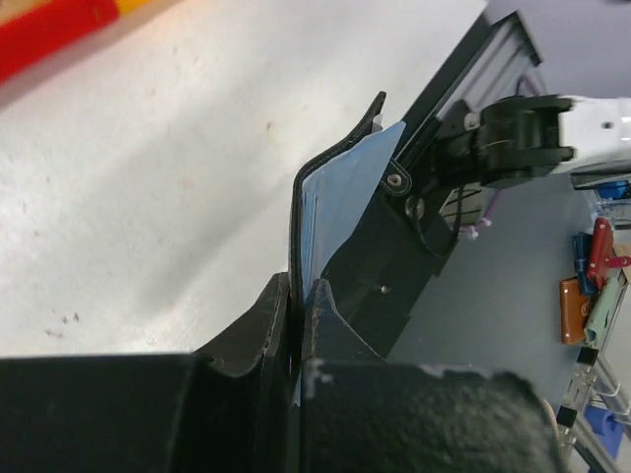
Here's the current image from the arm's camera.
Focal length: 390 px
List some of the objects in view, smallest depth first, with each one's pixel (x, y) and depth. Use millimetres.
1. brown leather case: [576, 307]; 645 mm
2. red tool: [601, 259]; 649 mm
3. dark blue case: [582, 242]; 658 mm
4. blue plastic object: [602, 422]; 693 mm
5. blue plastic object: [615, 190]; 717 mm

